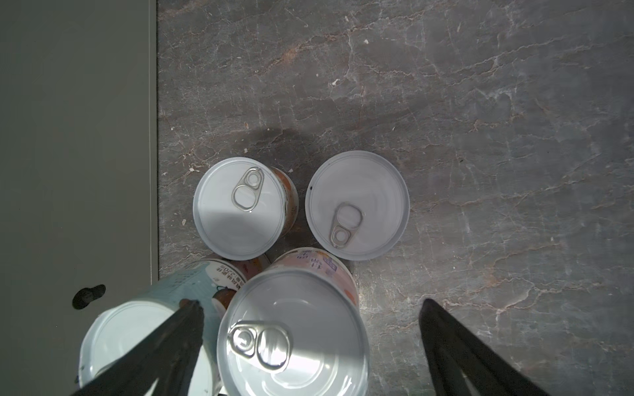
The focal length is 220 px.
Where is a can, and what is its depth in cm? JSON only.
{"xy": [245, 197], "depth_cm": 17.3}
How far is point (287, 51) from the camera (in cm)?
22.9
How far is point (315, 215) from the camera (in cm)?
16.6
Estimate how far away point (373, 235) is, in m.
0.16
